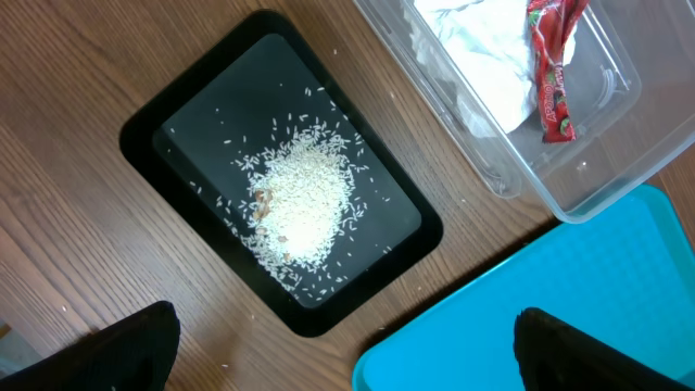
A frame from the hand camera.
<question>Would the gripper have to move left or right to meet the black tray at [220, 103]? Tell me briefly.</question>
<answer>Left, I think.</answer>
